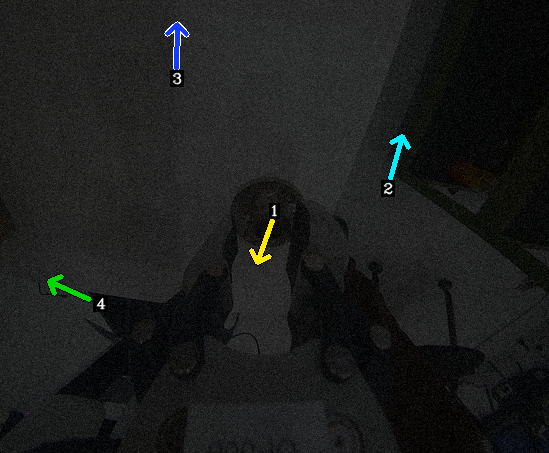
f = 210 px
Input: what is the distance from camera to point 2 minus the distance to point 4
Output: 487 mm.
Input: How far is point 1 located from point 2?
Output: 764 mm.
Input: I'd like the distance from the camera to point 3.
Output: 98 mm.
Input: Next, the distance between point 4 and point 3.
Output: 273 mm.
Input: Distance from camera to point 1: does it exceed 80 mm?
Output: Yes.
